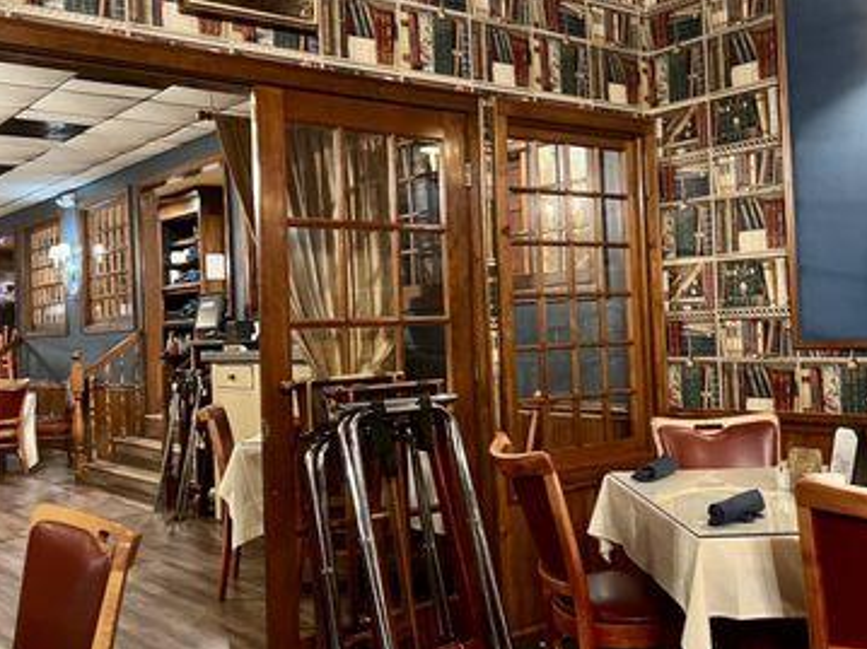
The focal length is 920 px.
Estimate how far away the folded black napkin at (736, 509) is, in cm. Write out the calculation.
Edge pixels: (707, 516), (765, 502)
True size ≈ 15.5 cm
Size in pixels = √((765 − 707)² + (516 − 502)²) = 60 px
Depth = focal length × true size ÷ size in pixels = 920 × 15.5 ÷ 60 = 237.7 cm
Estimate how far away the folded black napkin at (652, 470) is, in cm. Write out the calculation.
Edge pixels: (634, 479), (674, 460)
True size ≈ 15.1 cm
Size in pixels = √((674 − 634)² + (479 − 460)²) = 44 px
Depth = focal length × true size ÷ size in pixels = 920 × 15.1 ÷ 44 = 315.7 cm
